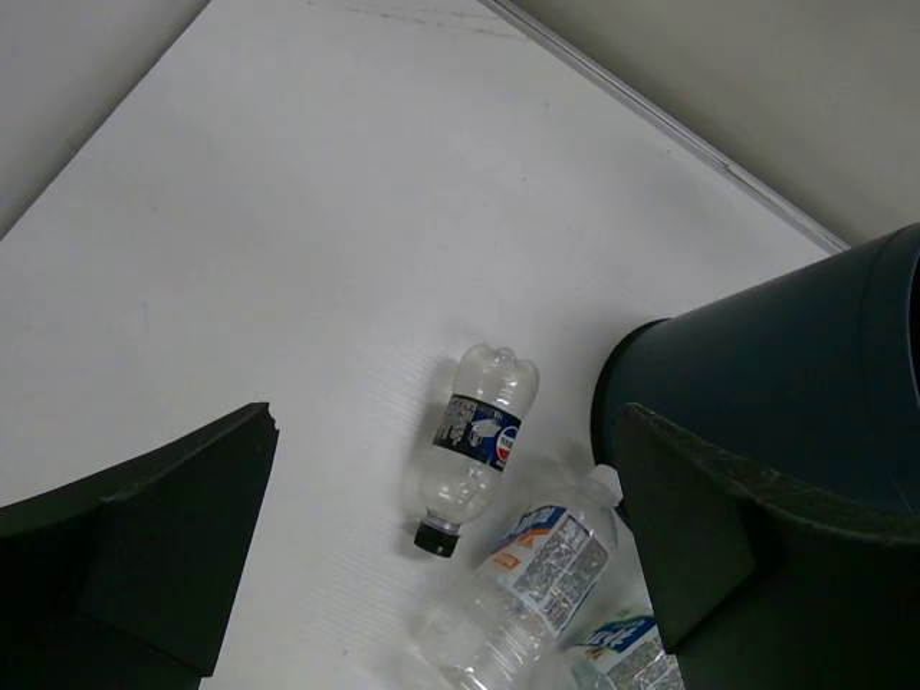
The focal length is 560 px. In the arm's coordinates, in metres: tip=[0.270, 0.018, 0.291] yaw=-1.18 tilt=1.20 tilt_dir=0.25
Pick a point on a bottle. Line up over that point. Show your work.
Bottle: pixel (496, 384)
Where the gripper would land: (316, 481)
Gap right in the picture ≈ 0.116 m
Gap up in the picture ≈ 0.068 m
Picture right, in the arm's axes = (cos(yaw), sin(yaw)) = (cos(-1.18), sin(-1.18)) = (0.381, -0.925)
Picture up, in the arm's axes = (-sin(yaw), cos(yaw)) = (0.925, 0.381)
Move = gap right × picture right + gap up × picture up = 0.116 × (0.381, -0.925) + 0.068 × (0.925, 0.381) = (0.107, -0.081) m
New position = tip + move = (0.270, 0.018) + (0.107, -0.081) = (0.377, -0.063) m
Distance to move = √(0.107² + (-0.081)²) = 0.134 m
Already lined up (within 0.02 m)? 0.134 ≥ 0.02, so no
